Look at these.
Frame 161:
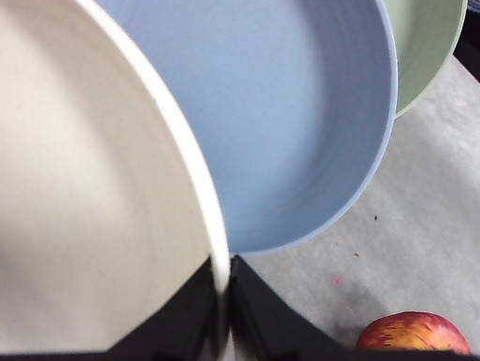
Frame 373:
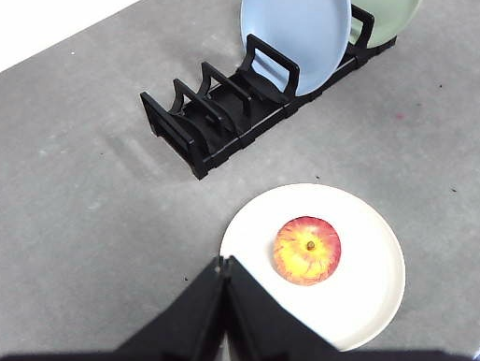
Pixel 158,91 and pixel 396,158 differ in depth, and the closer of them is pixel 396,158.
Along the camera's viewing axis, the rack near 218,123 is 0.550m out.
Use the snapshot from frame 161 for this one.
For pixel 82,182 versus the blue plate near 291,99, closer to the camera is pixel 82,182.
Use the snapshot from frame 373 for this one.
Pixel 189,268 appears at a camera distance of 0.507m.
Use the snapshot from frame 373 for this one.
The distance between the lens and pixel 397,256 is 0.478m.
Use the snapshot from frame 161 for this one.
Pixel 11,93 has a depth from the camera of 0.150m.
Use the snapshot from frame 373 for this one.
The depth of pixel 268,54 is 0.603m.
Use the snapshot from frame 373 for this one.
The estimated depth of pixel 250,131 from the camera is 0.597m.
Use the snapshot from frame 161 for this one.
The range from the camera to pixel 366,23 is 0.199m.
